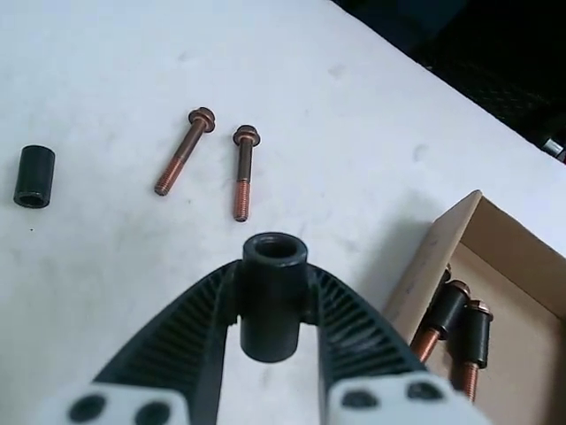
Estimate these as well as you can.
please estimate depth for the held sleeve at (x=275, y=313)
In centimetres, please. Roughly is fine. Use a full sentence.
From where the picture was taken, the held sleeve at (x=275, y=313) is about 12 centimetres away.
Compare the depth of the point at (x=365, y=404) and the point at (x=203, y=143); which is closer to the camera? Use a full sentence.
Measured from the camera, the closer of the point at (x=365, y=404) and the point at (x=203, y=143) is the point at (x=365, y=404).
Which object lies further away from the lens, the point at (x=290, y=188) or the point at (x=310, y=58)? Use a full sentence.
Between the point at (x=310, y=58) and the point at (x=290, y=188), the one that lies farther from the camera is the point at (x=310, y=58).
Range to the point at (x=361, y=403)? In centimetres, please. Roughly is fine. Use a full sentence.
Looking through the camera, the point at (x=361, y=403) is about 8 centimetres away.
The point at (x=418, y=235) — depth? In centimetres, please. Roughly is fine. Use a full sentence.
Relative to the camera, the point at (x=418, y=235) sits at a depth of 33 centimetres.
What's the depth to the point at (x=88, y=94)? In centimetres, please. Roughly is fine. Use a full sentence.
The distance from the camera to the point at (x=88, y=94) comes out to 29 centimetres.
